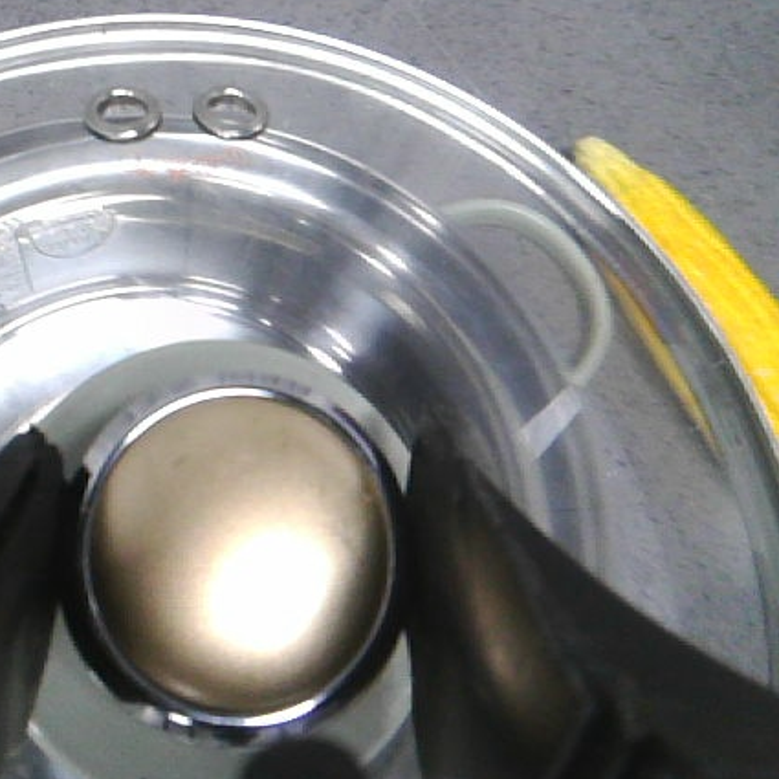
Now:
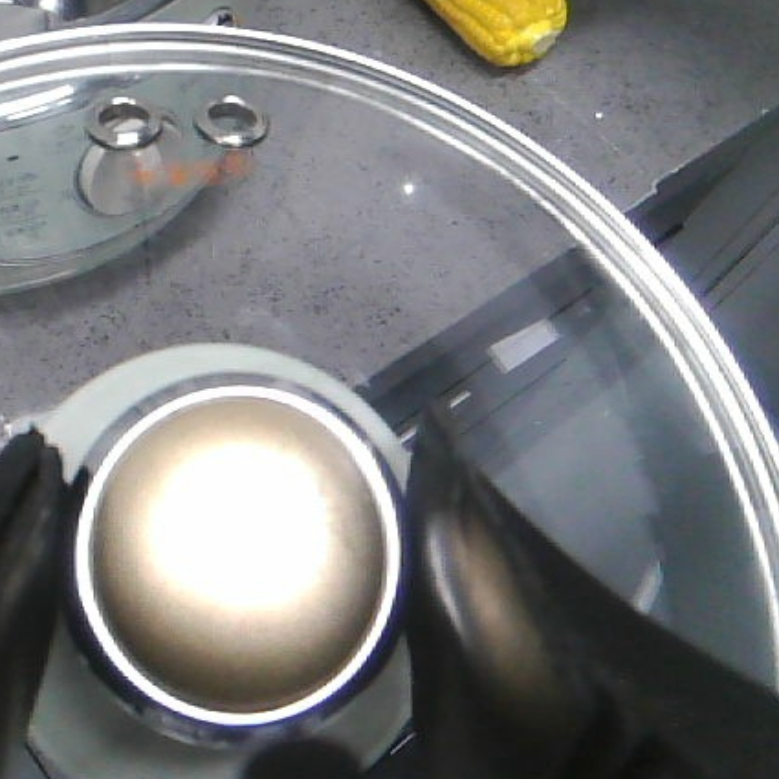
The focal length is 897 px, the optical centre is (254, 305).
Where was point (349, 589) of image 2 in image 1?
moved
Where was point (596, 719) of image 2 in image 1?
on the gripper
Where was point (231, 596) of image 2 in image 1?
moved
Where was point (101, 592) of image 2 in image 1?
moved
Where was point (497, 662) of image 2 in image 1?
on the gripper
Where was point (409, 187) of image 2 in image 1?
hidden
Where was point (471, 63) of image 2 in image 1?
hidden
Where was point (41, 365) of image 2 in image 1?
out of view
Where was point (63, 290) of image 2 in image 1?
out of view
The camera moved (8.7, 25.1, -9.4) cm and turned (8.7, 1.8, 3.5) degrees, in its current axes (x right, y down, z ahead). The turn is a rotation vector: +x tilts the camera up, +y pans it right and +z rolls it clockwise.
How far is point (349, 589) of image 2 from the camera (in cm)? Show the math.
Same point in image 1: it moved, so can't triangulate
Depth by eye ≈ 10.7 cm
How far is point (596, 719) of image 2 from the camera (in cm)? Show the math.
Same point in image 1: it moves with the camera, so can't triangulate
Depth by eye ≈ 7.1 cm
